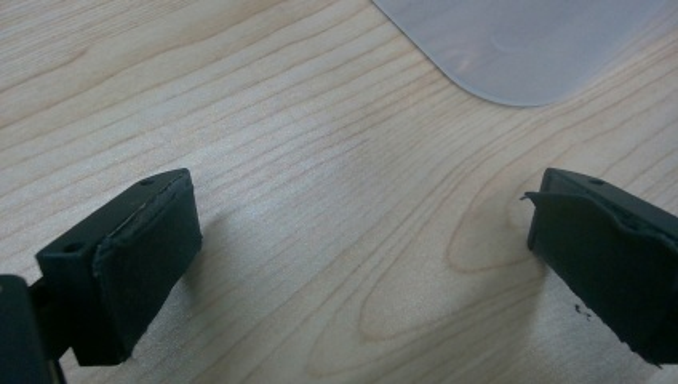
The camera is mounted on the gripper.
Query: What's the 3D distance the spot at (462, 317) to the spot at (422, 239)? (Unit: centimetres) Leave out the unit.
Result: 2.3
Query: How far is the spot at (536, 188) from where the picture was taken? (Unit: centimetres) Leave out the unit.
Result: 10.7
Query: Checking: how far is the spot at (422, 239) from my camera right now? (Unit: centimetres) Leave out the unit.
Result: 10.0
Query: Not the pixel distance, the real one: how far is the spot at (536, 188) from the spot at (630, 186)? (Unit: centimetres) Leave out the unit.
Result: 3.0
Query: Camera distance of the spot at (662, 160)? (Unit: centimetres) Leave out the unit.
Result: 11.2
Query: Please estimate how far the spot at (662, 160) lies from the spot at (200, 146). (Unit: centimetres) Leave out the unit.
Result: 14.8
